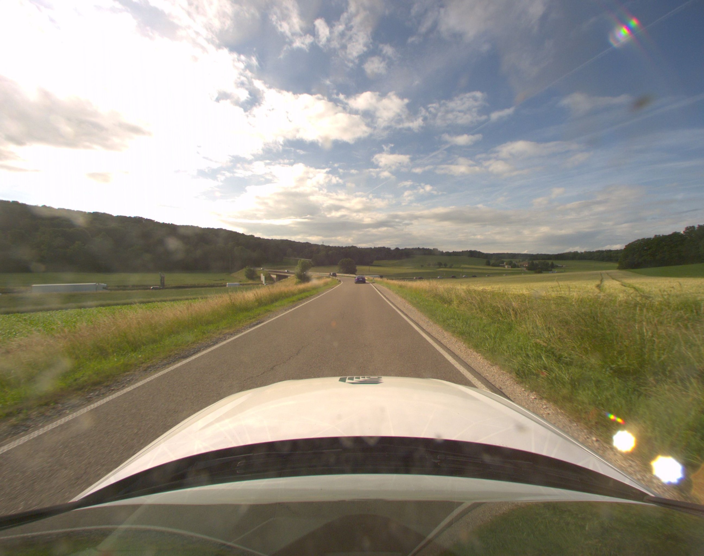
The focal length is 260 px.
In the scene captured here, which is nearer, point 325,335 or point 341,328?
point 325,335

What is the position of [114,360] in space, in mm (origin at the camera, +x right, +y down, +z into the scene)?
(-4492, 1543, 4880)

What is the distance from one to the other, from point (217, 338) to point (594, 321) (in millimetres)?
8485

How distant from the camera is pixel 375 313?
1089cm

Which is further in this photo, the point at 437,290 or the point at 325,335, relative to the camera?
the point at 437,290

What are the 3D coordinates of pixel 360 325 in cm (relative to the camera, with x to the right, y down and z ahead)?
(10, 153, 834)

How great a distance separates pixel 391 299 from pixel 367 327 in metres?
9.71

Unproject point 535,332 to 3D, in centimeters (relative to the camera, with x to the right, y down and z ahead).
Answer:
(430, 132, 634)

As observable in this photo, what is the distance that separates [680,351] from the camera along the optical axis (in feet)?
12.0

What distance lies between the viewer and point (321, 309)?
40.6 feet

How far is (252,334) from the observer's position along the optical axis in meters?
7.24

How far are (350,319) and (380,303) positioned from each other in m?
5.63

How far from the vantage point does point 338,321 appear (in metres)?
9.07

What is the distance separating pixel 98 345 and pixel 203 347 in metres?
2.04

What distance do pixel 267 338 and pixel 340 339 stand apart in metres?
1.84

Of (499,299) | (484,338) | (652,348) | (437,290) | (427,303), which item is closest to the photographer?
(652,348)

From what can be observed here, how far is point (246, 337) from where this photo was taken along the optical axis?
6.85 m

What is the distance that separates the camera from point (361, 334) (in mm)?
6920

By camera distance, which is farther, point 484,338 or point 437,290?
point 437,290

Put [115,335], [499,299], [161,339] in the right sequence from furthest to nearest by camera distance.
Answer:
[499,299], [161,339], [115,335]

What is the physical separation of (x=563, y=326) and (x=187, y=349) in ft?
25.8

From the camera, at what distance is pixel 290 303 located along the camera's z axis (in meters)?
15.4

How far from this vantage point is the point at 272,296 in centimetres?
1698
